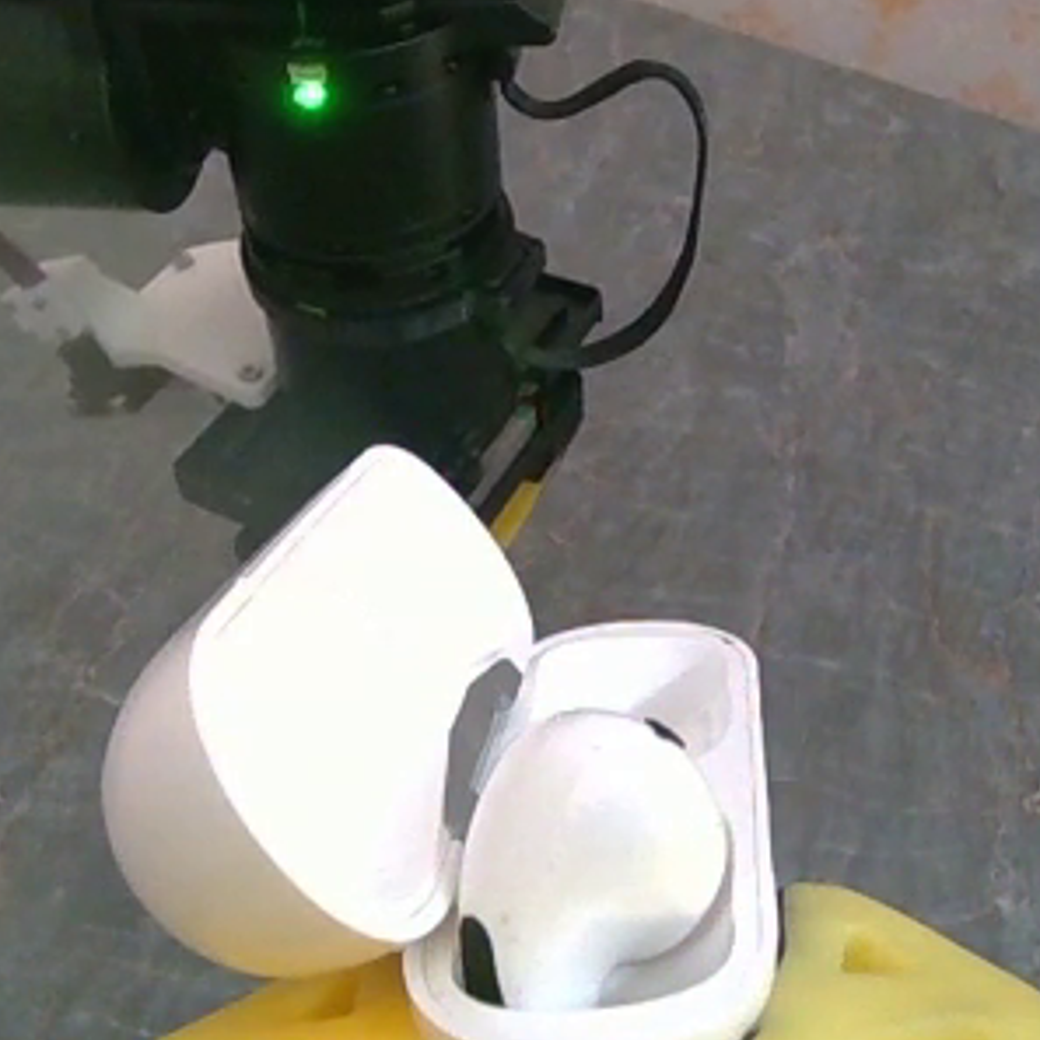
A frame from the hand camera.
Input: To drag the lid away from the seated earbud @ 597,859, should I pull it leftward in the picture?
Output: yes
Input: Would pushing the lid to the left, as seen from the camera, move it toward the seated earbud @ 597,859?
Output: no
